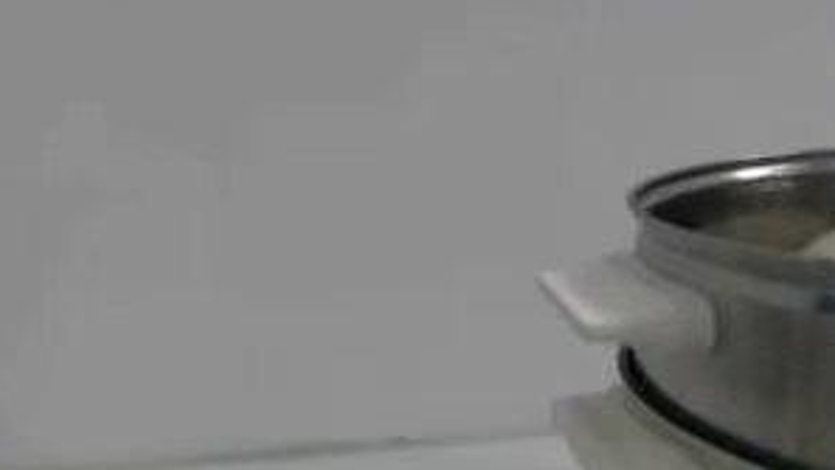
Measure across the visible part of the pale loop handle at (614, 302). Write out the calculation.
Real size ≈ 5.4 cm
Endpoints: (555, 302), (709, 302)
Size in pixels = 709 - 555 = 154 px
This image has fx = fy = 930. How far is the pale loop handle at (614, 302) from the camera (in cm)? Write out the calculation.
Distance = focal length × real size / size in pixels = 930 × 5.4 / 154 = 32.6 cm
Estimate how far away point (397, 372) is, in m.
0.690
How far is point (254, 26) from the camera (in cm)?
60.8
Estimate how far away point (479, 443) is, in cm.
69.0
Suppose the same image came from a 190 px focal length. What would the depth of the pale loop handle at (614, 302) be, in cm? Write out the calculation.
Distance = focal length × real size / size in pixels = 190 × 5.4 / 154 = 6.7 cm
